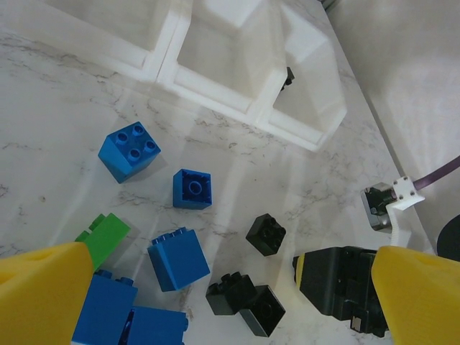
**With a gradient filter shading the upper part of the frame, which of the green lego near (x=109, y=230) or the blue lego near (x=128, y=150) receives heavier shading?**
the blue lego

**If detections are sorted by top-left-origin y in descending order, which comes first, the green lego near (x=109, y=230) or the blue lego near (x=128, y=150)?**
the green lego

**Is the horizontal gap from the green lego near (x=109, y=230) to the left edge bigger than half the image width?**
no

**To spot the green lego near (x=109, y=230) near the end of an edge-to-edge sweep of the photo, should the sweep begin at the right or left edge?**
right

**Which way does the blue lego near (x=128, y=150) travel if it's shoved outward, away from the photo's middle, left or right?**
left

